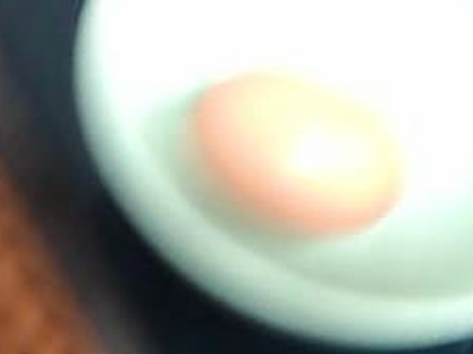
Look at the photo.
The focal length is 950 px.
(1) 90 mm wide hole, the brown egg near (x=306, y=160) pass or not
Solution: yep
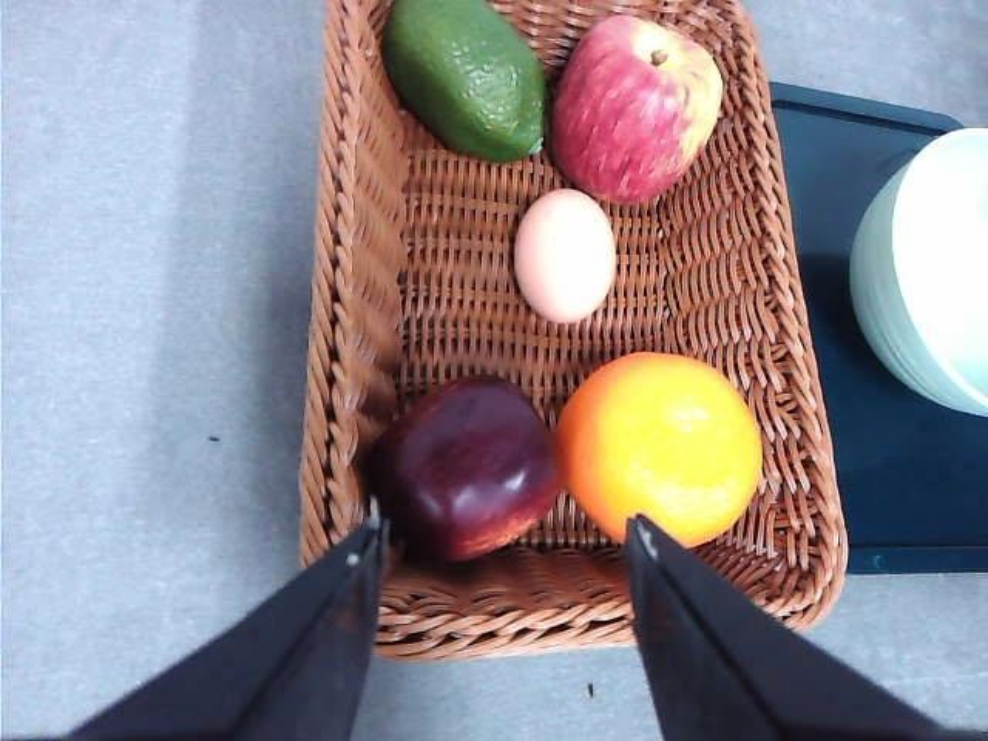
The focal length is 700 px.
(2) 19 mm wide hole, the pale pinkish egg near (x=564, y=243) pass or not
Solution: nope
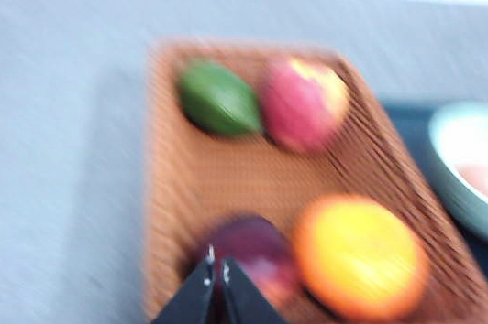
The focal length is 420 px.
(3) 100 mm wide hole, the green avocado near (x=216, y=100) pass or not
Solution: yep
